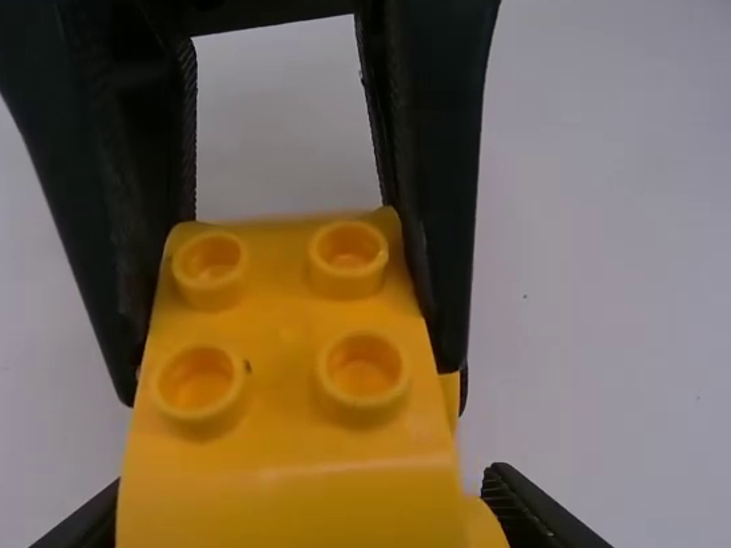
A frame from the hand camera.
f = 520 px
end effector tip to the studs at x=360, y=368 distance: 0.047 m
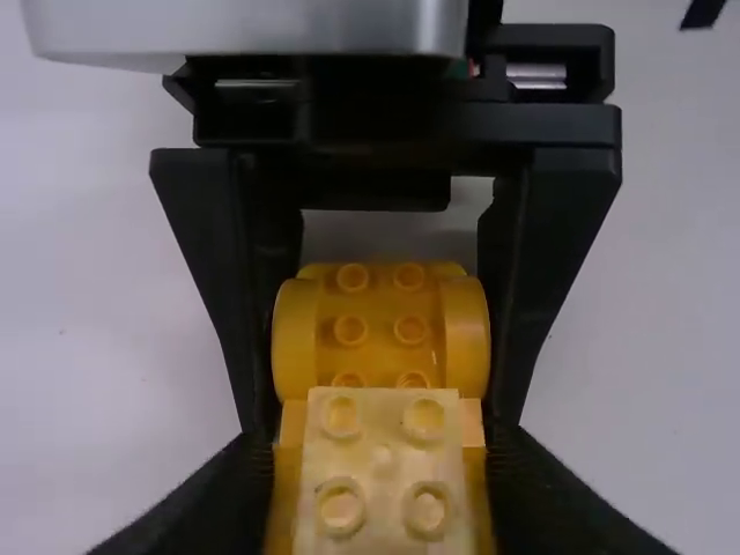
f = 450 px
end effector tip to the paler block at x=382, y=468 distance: 0.006 m
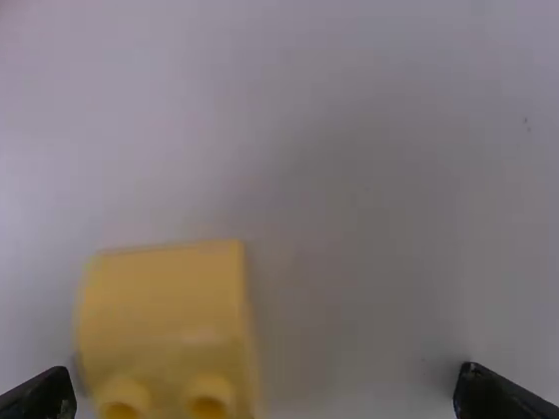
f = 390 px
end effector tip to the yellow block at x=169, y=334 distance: 0.037 m
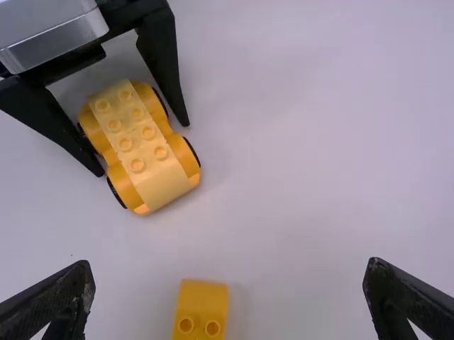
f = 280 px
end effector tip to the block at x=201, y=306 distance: 0.089 m
